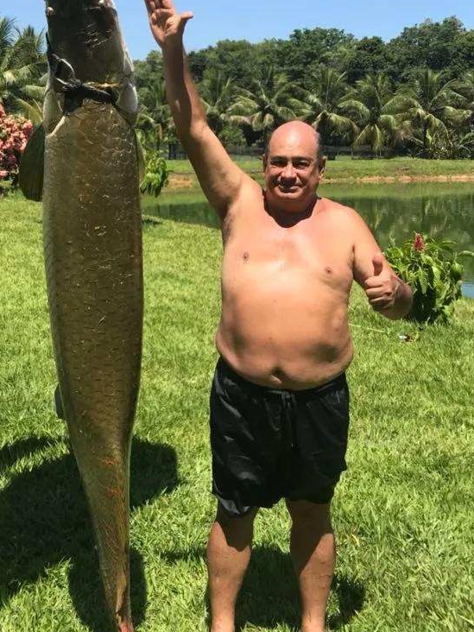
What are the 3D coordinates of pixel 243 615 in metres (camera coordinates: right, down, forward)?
(0.02, 1.29, 3.38)

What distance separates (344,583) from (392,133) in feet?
207

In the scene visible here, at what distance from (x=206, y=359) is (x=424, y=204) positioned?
30640 millimetres

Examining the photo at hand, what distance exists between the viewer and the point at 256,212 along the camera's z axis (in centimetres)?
297

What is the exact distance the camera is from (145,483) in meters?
4.43

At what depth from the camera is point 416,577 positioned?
12.1ft

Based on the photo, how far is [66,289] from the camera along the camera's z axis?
2.23 m

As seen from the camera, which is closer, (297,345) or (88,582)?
(297,345)

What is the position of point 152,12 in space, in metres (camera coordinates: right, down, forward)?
(-0.30, -1.08, 2.57)

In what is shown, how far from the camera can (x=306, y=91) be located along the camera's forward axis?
64.8 m

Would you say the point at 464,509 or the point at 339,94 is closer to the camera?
the point at 464,509

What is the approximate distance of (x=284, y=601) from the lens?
3.49m

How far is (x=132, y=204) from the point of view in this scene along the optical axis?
85.2 inches

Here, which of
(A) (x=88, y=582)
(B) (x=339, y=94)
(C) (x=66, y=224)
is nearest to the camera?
(C) (x=66, y=224)

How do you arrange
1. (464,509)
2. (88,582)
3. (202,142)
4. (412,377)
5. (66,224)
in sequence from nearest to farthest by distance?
(66,224), (202,142), (88,582), (464,509), (412,377)

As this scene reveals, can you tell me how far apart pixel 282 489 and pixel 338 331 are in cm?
66

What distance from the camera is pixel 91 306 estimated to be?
2251 mm

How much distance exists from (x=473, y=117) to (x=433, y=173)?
14579mm

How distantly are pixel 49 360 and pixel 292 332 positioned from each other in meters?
4.00

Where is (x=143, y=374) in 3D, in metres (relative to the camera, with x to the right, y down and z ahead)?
(-0.79, 0.48, 6.31)

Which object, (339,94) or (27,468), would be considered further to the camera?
(339,94)

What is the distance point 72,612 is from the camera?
3277 mm

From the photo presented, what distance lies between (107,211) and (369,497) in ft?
9.39
